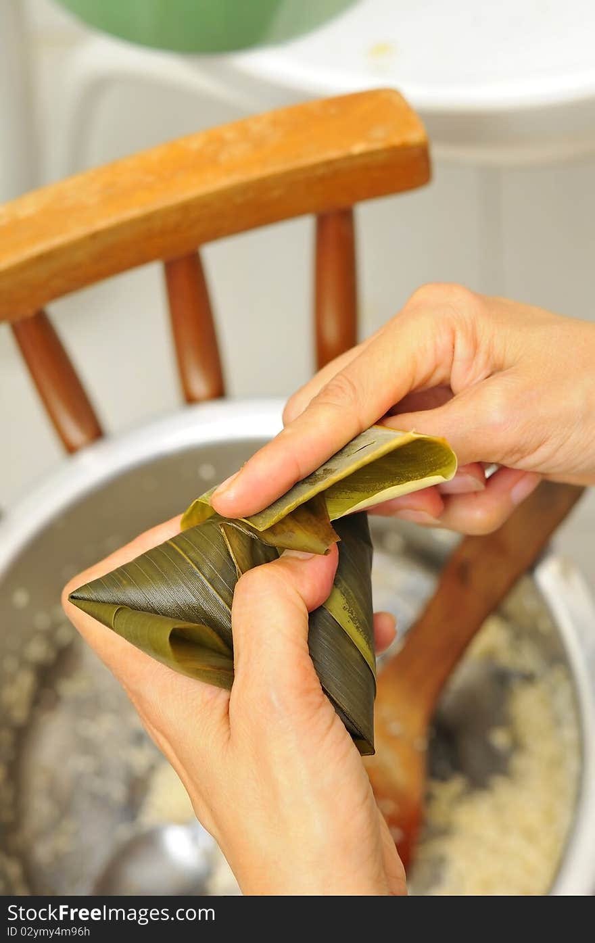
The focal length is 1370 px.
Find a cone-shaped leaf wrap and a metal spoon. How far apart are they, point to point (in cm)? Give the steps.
Cone-shaped leaf wrap: at (226, 548), depth ≈ 41.2 cm
Metal spoon: at (160, 863), depth ≈ 56.8 cm
Difference in the image plane ≈ 14.3 cm
Depth difference = 56.8 - 41.2 = 15.6 cm
Distance = sqrt(difference in the image plane^2 + depth difference^2) = sqrt(14.3^2 + 15.6^2) = 21.2 cm
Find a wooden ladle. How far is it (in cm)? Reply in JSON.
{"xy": [445, 649], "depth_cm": 54.5}
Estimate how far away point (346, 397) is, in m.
0.407
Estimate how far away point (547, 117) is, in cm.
52.4
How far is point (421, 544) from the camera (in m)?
0.608
